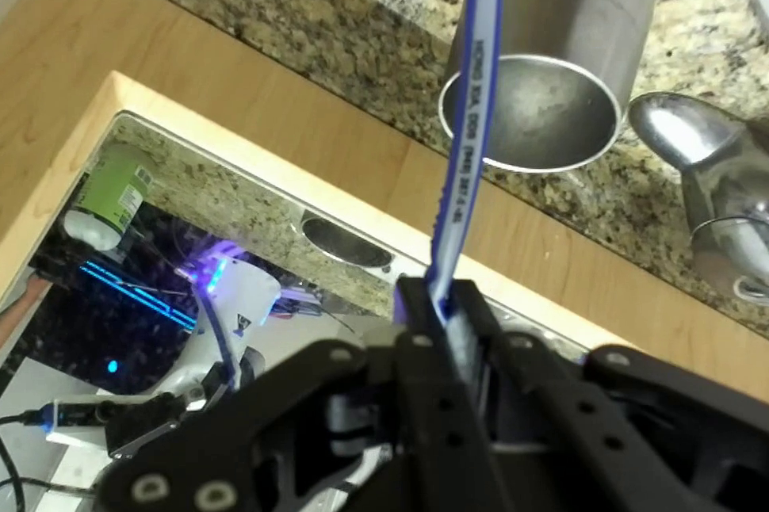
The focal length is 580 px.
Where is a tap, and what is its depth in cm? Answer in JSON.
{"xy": [742, 183], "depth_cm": 33.7}
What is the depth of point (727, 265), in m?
0.336
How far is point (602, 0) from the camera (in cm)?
23.8
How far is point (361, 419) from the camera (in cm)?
12.2
